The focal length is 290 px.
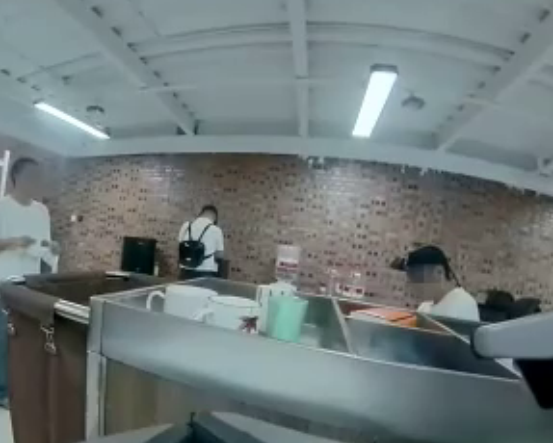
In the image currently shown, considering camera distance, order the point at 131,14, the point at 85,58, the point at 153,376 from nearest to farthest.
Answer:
1. the point at 153,376
2. the point at 131,14
3. the point at 85,58

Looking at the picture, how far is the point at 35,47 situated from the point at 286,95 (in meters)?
2.554

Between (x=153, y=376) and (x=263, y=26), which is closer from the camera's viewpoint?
(x=153, y=376)

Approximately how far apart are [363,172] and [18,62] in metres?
4.027

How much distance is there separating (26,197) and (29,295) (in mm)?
1405

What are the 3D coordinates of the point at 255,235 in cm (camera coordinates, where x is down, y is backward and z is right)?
(17.6, -368.5, -25.8)

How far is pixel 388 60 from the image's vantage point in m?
2.459

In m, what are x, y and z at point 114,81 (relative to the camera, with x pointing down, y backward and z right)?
(-1.622, -2.792, -1.665)

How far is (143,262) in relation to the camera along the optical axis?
3.283 meters

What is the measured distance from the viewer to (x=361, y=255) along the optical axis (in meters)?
3.566

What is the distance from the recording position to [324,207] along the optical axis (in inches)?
144.72

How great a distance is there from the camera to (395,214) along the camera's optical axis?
3604 mm

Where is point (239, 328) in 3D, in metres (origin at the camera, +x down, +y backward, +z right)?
(0.135, -0.352, -0.042)

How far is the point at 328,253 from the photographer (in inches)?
141.69

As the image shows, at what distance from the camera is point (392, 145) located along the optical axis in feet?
12.023

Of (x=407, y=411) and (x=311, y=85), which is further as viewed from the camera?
(x=311, y=85)

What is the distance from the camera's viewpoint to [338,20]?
204.6cm

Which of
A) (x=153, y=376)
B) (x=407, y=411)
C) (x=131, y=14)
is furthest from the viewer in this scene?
(x=131, y=14)

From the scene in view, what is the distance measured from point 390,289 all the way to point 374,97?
7.148ft

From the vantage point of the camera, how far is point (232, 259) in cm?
367.0

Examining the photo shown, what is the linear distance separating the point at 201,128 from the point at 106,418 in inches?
159.11

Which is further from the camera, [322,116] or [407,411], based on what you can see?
[322,116]

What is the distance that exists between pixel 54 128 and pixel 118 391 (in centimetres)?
461.8
